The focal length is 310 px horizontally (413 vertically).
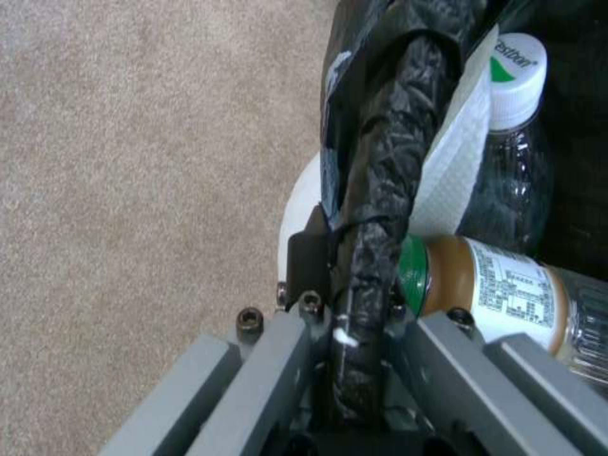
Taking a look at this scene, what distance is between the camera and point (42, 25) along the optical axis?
404 millimetres

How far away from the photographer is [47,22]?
0.41m

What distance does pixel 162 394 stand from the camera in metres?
0.07

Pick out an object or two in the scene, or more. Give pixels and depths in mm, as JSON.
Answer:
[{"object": "white tissue", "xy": [453, 171], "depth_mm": 132}]

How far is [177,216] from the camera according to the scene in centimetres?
42.8

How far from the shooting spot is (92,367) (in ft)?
1.15

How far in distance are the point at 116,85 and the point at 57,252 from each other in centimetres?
18.7

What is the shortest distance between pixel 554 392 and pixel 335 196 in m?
0.08

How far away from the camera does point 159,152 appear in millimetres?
436

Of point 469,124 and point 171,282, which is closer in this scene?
point 469,124

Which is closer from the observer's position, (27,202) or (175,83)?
(27,202)

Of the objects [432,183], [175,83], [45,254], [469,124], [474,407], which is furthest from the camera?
[175,83]

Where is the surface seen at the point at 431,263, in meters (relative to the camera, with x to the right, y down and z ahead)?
(0.065, 0.014, 0.158)

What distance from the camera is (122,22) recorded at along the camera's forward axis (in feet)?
1.48

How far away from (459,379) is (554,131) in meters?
0.14

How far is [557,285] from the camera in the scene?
15.7cm

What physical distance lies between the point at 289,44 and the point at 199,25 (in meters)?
0.17

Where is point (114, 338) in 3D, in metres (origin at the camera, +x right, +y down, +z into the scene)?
(-0.225, 0.100, 0.366)
